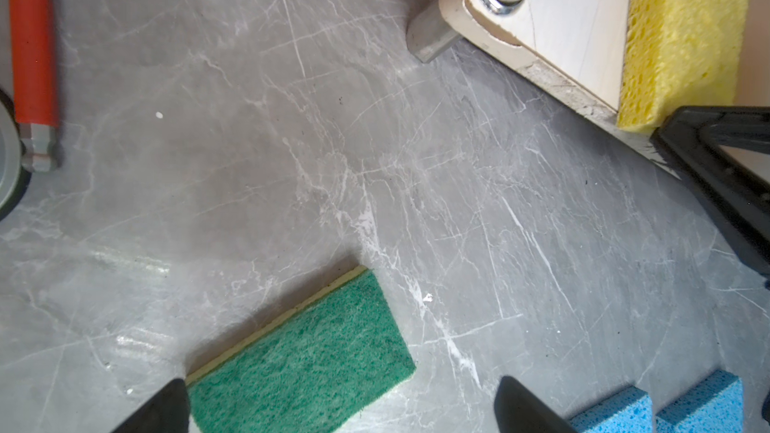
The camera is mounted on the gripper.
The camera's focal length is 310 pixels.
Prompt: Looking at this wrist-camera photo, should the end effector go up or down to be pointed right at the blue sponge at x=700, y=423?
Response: down

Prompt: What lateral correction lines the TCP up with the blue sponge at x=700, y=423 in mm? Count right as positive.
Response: +361

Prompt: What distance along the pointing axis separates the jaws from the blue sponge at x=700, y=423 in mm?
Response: 130

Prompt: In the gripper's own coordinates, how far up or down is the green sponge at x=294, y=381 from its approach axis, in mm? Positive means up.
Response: -60

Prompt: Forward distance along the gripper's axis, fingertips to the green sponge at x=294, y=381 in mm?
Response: 51

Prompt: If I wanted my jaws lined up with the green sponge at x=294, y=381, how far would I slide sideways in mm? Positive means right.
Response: -27

